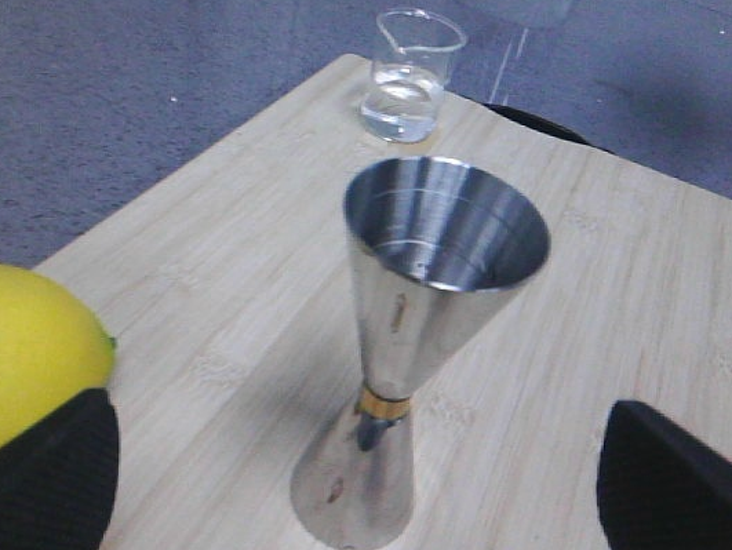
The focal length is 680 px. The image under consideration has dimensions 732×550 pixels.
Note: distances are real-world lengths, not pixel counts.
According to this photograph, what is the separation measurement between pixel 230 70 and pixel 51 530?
1.328ft

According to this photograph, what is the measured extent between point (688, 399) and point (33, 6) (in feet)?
1.536

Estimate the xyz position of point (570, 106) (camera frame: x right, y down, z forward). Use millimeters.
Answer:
(152, -126, 505)

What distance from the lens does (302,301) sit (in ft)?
0.931

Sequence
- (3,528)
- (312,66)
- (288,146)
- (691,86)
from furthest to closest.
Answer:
(691,86) → (312,66) → (288,146) → (3,528)

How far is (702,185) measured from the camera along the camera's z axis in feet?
1.492

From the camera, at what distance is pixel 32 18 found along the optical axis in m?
0.452

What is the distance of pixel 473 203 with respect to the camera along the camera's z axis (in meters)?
0.170

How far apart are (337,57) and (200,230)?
0.243 m

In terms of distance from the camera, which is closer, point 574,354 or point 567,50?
point 574,354

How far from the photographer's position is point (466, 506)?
231mm

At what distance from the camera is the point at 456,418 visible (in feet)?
0.839

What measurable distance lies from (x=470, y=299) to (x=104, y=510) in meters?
0.077

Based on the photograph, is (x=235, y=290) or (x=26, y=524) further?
(x=235, y=290)

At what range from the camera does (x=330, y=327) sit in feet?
0.905

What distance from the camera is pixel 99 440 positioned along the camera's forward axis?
9.8 centimetres

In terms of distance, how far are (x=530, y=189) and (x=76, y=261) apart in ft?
0.774

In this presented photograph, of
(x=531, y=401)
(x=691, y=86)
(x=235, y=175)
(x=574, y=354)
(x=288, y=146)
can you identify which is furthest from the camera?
(x=691, y=86)

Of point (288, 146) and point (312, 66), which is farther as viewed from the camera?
point (312, 66)

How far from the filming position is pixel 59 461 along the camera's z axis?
8.7 centimetres

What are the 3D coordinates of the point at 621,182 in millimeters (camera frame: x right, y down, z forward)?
(151, -55, 402)

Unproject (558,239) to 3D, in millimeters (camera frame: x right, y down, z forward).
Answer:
(99, -19, 349)

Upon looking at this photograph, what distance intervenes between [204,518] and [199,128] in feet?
0.815
